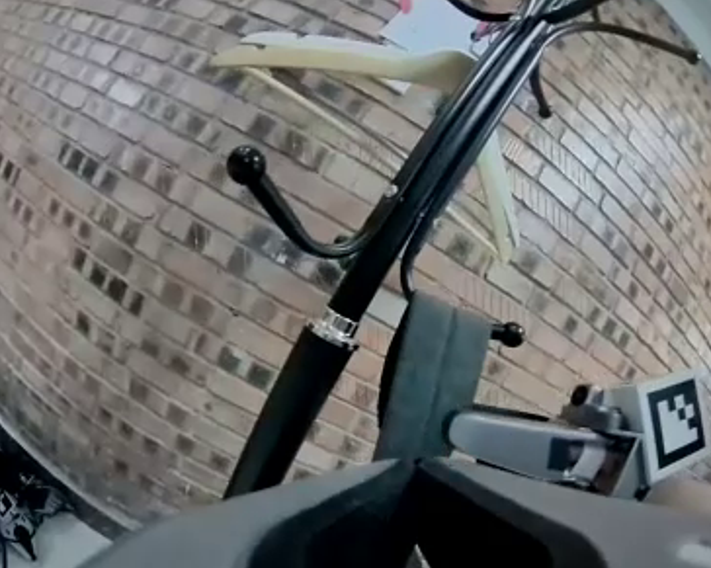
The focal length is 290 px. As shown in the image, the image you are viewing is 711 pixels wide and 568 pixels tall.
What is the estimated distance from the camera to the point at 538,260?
22.11 inches

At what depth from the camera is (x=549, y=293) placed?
564mm

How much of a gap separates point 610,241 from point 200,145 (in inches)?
36.88

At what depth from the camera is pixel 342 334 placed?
25.0 centimetres

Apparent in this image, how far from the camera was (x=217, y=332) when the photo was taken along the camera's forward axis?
57.5 cm

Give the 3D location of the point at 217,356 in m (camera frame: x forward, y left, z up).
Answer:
(0.578, 0.281, -0.139)

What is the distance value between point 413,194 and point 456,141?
6.5 centimetres

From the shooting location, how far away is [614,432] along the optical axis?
0.402 feet

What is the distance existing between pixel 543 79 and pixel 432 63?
50.5 centimetres

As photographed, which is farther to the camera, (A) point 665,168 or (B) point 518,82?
(A) point 665,168

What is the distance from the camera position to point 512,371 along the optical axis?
57.3 centimetres

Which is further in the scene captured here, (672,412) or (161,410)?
(161,410)

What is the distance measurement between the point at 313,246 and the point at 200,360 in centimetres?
49.7

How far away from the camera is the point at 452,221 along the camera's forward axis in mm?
560

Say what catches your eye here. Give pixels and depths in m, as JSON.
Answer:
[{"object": "bag", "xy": [430, 383], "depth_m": 0.171}, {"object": "rack", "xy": [379, 254], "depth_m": 0.248}]

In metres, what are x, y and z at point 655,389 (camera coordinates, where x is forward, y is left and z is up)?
(0.116, -0.183, -0.062)

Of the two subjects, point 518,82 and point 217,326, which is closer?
point 518,82

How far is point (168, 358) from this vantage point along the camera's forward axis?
0.579m
